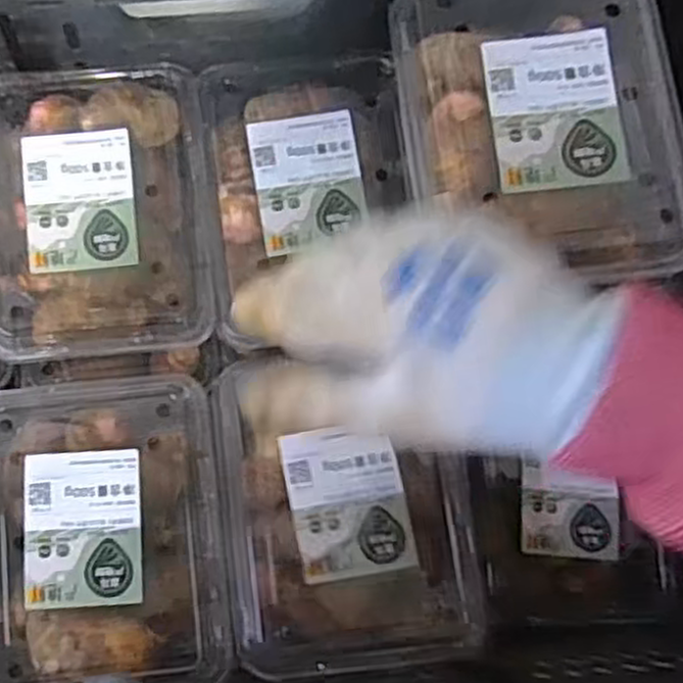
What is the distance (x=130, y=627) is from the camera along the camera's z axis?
38.3 centimetres

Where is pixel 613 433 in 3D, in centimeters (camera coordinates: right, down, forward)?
(9.0, 3.3, 27.8)

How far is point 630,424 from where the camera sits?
0.277m

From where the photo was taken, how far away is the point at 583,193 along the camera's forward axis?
1.323 feet

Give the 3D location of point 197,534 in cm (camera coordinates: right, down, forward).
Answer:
(-8.0, 10.6, 41.2)

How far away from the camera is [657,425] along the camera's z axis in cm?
27.3

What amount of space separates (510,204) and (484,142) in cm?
3.3

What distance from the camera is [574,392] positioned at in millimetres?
278

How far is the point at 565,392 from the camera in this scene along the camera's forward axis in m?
0.277

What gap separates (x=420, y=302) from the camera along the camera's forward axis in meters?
0.270

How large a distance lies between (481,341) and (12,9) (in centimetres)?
32.4

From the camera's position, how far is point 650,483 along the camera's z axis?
27.3 cm

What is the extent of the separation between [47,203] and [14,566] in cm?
20.0

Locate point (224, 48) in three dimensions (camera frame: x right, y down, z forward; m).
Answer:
(-0.073, -0.172, 0.474)

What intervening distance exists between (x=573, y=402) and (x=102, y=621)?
256 mm

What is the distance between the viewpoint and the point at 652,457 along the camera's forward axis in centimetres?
27.3
